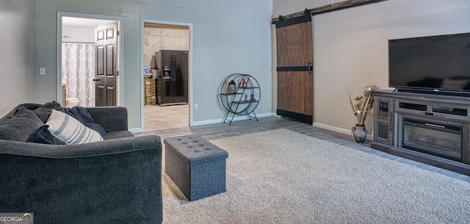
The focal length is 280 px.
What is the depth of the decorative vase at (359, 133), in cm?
434.0
